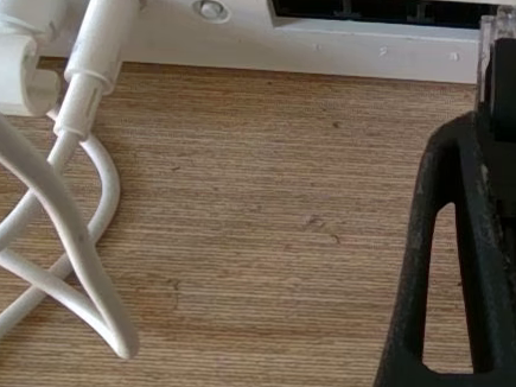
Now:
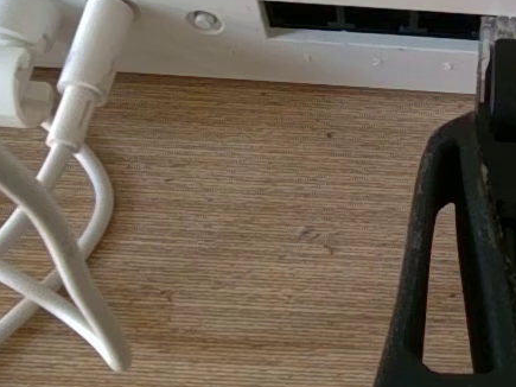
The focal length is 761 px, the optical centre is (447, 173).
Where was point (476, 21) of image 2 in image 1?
[480, 15]
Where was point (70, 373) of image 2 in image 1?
[77, 361]
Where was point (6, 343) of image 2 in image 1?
[13, 331]
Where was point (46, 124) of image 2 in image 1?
[53, 112]
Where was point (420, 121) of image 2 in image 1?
[427, 111]
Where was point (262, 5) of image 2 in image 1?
out of view
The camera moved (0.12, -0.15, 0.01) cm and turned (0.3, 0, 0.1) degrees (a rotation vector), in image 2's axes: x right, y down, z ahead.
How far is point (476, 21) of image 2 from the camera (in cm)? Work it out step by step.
Match in image 1: (480, 15)
Lens distortion: small
With the camera's turn undone = (480, 15) rotated by (-0.3, 0, -0.1) degrees = (480, 19)
Disparity in x = 480 - 476 = 4 px, too small to triangulate
Depth by eye: about 16.2 cm
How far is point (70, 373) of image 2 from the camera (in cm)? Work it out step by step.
Match in image 1: (77, 361)
Lens distortion: small
With the camera's turn undone = (77, 361) rotated by (-0.3, 0, -0.1) degrees = (77, 366)
Disparity in x = 77 - 70 = 7 px, too small to triangulate
Depth by eye: about 14.5 cm
